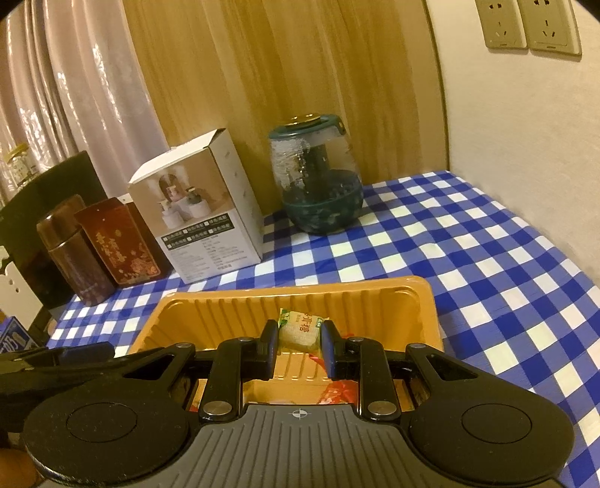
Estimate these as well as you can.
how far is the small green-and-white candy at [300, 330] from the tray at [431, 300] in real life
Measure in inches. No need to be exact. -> About 4 in, straight-line.
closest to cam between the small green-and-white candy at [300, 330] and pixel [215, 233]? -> Closer: the small green-and-white candy at [300, 330]
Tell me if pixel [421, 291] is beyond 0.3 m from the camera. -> No
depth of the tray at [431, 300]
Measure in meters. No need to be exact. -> It's about 0.19 m away.
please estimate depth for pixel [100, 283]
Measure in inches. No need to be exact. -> Close to 17 in.
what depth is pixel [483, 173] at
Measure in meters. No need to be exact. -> Pixel [483, 173] sits about 0.40 m away.
